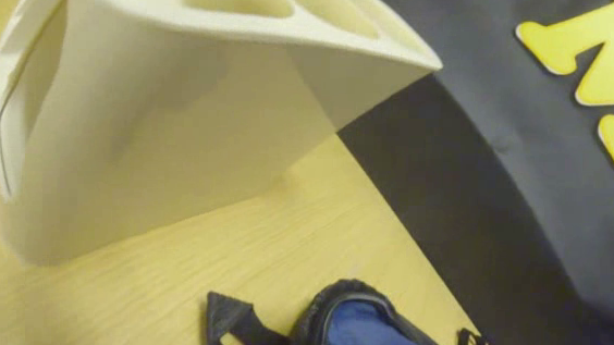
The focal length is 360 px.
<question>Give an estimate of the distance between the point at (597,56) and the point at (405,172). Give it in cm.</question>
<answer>About 39.1 cm.</answer>
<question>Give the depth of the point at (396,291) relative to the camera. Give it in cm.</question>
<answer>It's roughly 36.8 cm from the lens.</answer>
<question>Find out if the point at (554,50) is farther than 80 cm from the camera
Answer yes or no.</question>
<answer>no</answer>
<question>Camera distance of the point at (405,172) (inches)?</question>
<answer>That's 20.4 in.</answer>
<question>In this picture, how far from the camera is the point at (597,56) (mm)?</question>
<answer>The point at (597,56) sits about 381 mm away.</answer>
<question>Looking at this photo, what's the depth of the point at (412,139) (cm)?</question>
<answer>The depth is 51.0 cm.</answer>
